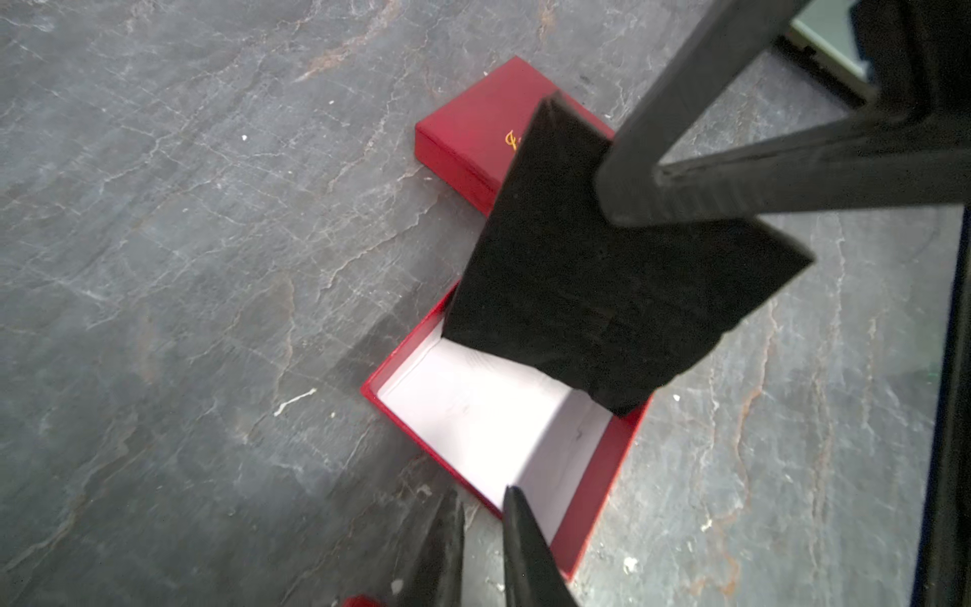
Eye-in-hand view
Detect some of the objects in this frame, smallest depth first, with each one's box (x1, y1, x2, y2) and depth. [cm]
open red box: [361, 58, 648, 580], 13.7 cm
red box lid: [416, 57, 613, 214], 16.5 cm

